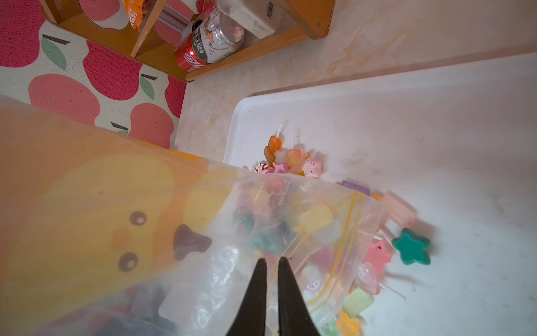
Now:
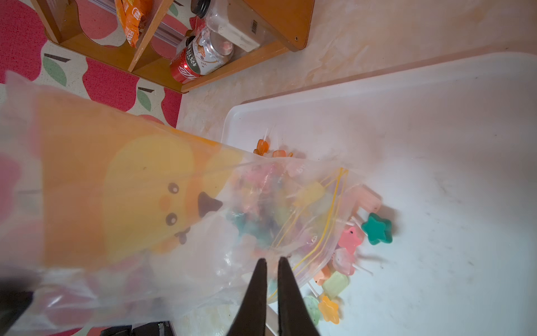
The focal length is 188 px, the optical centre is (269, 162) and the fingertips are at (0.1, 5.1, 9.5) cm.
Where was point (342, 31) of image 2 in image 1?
[373, 17]
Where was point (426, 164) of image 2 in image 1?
[477, 177]
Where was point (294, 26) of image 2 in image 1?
[316, 10]
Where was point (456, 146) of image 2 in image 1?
[518, 158]
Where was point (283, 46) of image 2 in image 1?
[302, 33]
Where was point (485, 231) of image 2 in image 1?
out of view
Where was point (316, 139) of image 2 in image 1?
[338, 138]
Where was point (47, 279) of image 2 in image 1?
out of view
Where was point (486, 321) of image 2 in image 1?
out of view
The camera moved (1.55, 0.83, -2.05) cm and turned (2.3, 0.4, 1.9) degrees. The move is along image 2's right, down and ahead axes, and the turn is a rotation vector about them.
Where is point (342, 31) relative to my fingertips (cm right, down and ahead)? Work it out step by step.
Match in image 1: (373, 17)
Lens distortion: small
With the camera's turn undone = (373, 17) rotated by (-2.3, -0.4, -1.9) degrees = (364, 26)
Disparity in x = 364 - 342 = 22 px
Pixels from centre = 364 - 269 = 95 px
Depth = (focal length * move right - pixels from centre * move ahead) / disparity = (188 * 1.55 - 95 * (-2.05)) / 22 = (291.4 - (-194.75)) / 22 = 486.15 / 22 = 22.1 cm
Right of the camera ≈ 8.6 cm
Down from the camera ≈ -14.3 cm
From the fingertips = (right, down, depth) - fingertips = (8.6, -14.3, 22.1) - (0.1, 5.1, 9.5) = (8.5, -19.4, 12.6) cm
Between the fingers? no
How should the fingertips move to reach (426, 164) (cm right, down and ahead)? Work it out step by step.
Match in image 1: (477, 177)
Lens distortion: small
With the camera's turn undone = (477, 177) rotated by (-2.3, -0.4, -1.9) degrees = (475, 178)
Disparity in x = 475 - 426 = 49 px
Pixels from centre = 475 - 269 = 206 px
Depth = (focal length * move right - pixels from centre * move ahead) / disparity = (188 * 1.55 - 206 * (-2.05)) / 49 = (291.4 - (-422.3)) / 49 = 713.7 / 49 = 14.6 cm
Right of the camera = (x - centre x) * depth / focal length = (426 - 269) * 14.6 / 188 = 12.2 cm
Down from the camera = (y - centre y) * depth / focal length = (164 - 162) * 14.6 / 188 = 0.2 cm
From the fingertips = (right, down, depth) - fingertips = (12.2, 0.2, 14.6) - (0.1, 5.1, 9.5) = (12.1, -4.9, 5.1) cm
Between the fingers? no
